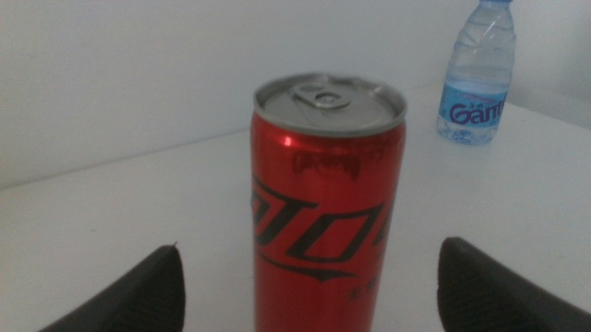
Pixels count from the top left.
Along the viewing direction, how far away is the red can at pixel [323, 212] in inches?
Roughly 6.4 inches.

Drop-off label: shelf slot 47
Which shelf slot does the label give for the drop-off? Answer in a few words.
Shelf slot 47

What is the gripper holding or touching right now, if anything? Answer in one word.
Nothing

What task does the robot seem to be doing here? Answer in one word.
Grasping

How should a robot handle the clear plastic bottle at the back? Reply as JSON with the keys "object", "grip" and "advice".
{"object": "clear plastic bottle", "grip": "gentle", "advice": "Hold it around the body, keep it upright and avoid squeezing hard enough to dent it."}

